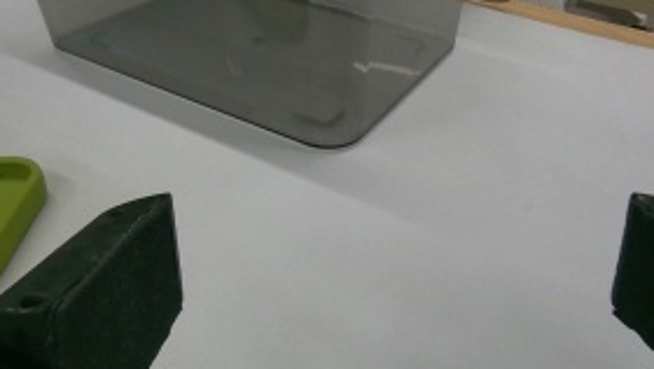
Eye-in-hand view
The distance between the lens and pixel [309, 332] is 17 cm.
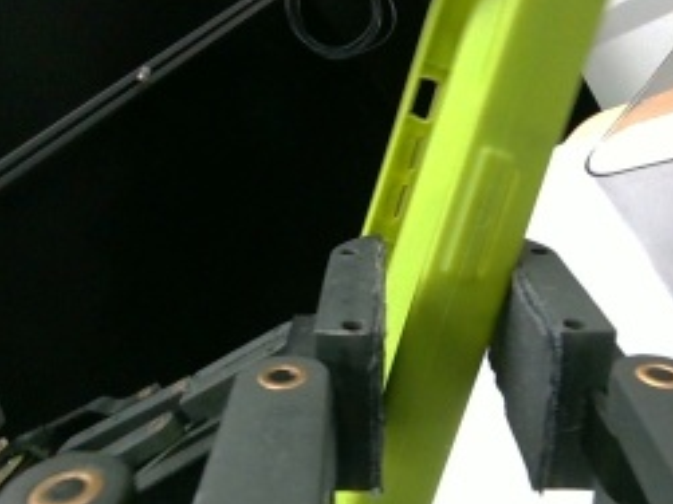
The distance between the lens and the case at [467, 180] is 8 cm.
